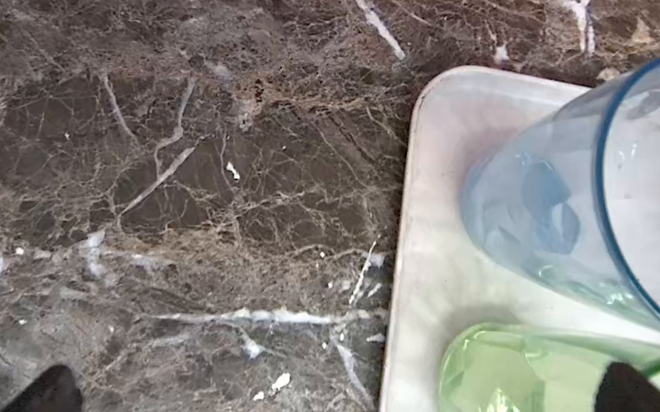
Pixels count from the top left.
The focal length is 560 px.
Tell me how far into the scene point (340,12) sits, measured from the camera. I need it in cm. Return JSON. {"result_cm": 29.6}
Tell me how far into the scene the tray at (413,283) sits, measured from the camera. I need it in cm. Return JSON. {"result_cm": 29.4}
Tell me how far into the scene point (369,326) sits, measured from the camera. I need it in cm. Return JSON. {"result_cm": 29.4}
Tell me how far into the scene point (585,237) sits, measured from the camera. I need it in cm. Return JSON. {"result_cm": 17.0}
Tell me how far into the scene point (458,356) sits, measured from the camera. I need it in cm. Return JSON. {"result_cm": 27.5}
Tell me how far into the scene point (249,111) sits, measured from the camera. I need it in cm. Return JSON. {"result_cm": 28.9}
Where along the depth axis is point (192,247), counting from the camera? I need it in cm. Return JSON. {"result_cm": 28.3}
